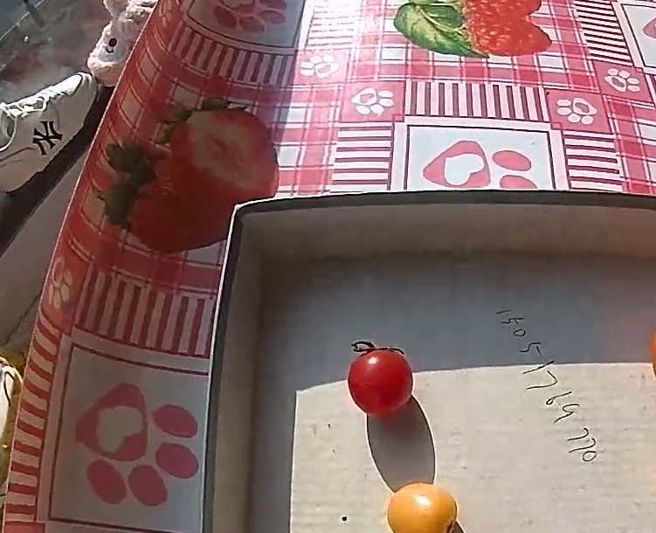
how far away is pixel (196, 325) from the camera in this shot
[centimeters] The z-distance from the camera to pixel (196, 325) is 20.8 cm.
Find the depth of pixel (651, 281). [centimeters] In camera coordinates, pixel (651, 281) has a depth of 18.5 cm.
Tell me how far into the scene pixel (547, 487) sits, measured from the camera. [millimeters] Pixel (547, 487) is at a depth of 159 mm.
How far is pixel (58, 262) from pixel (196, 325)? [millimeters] A straight line from pixel (58, 262) to pixel (196, 325) would be 62 mm long.
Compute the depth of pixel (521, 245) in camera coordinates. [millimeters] Seen from the camera, pixel (521, 245) lies at a depth of 197 mm.
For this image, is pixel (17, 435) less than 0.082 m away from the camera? No.
